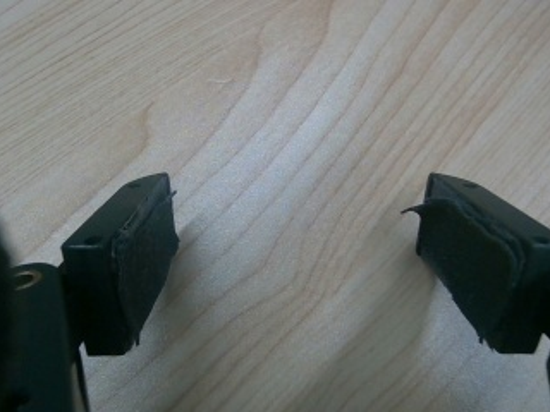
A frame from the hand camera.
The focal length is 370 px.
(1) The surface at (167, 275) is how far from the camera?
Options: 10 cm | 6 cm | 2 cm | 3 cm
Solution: 10 cm
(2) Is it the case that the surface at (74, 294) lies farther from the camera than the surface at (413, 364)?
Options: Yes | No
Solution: No
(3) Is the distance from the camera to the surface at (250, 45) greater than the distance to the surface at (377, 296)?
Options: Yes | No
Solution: Yes
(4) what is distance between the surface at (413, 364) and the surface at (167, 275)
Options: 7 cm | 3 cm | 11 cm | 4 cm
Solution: 7 cm
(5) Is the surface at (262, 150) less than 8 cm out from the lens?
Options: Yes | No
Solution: No
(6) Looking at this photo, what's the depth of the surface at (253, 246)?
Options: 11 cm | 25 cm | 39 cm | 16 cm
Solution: 11 cm
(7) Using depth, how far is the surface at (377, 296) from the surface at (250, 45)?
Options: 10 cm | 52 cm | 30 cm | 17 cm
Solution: 10 cm
